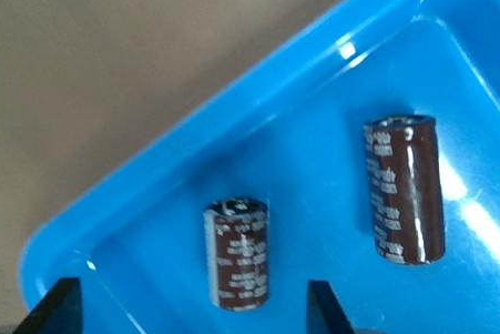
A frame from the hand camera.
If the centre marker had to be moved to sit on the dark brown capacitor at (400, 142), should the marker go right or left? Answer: right
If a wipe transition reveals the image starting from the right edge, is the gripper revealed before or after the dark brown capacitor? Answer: after
